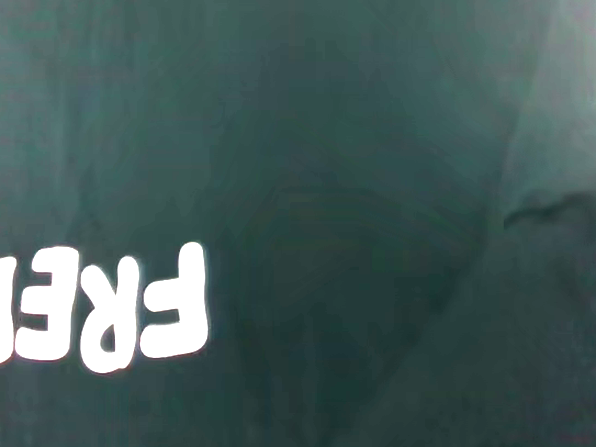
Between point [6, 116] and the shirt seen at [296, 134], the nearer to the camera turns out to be the shirt seen at [296, 134].
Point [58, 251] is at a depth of 33.4 cm.
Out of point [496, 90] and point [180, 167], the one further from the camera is point [180, 167].
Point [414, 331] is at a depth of 23.4 cm.
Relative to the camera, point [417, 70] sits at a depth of 26.7 cm.
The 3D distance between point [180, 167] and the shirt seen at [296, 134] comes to 6.1 cm.
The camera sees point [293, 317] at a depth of 25.9 cm.
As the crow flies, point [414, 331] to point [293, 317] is 5.0 cm.
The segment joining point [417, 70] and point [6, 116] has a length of 24.9 cm.
